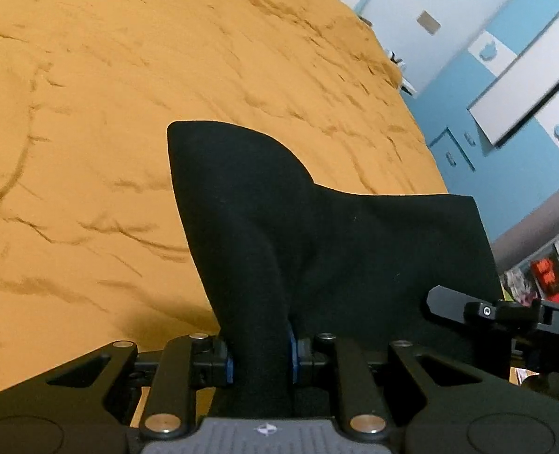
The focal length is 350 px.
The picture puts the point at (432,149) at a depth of 201.9 cm.
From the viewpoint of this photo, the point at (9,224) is 24.5 cm away.
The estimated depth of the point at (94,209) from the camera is 30.5 cm.
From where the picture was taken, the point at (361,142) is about 72.0 cm away.
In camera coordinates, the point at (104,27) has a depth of 49.7 cm.
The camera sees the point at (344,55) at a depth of 116.5 cm.
